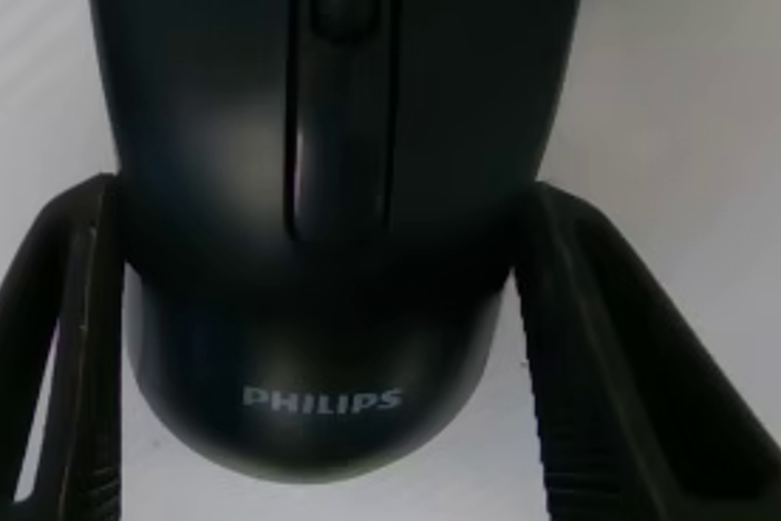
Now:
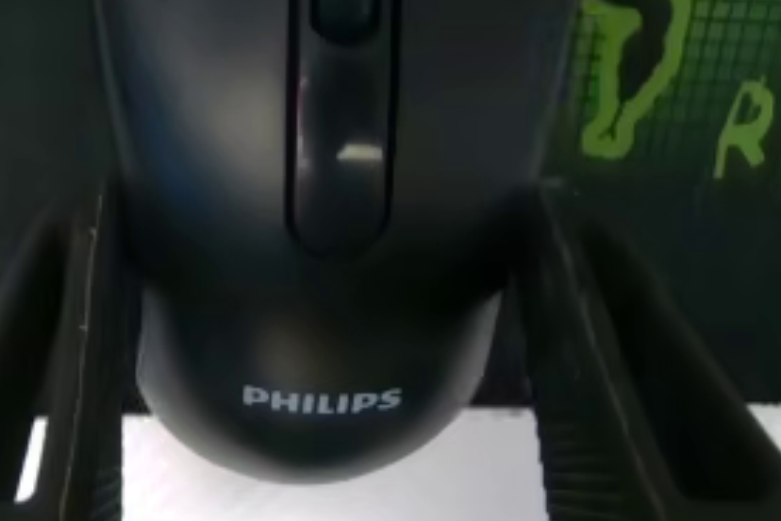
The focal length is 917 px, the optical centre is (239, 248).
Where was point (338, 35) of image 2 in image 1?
moved
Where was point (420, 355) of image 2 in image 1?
on the gripper
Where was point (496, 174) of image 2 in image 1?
on the gripper
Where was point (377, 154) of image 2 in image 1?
moved
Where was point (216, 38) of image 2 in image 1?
moved
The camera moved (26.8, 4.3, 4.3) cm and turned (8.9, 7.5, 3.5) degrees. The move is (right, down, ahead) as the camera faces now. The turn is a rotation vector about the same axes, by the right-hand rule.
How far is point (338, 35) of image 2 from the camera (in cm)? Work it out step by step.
Match in image 1: it moved, so can't triangulate
Estimated depth ~ 9.8 cm
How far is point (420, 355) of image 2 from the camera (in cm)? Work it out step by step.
Match in image 1: it moves with the camera, so can't triangulate
Estimated depth ~ 11.5 cm
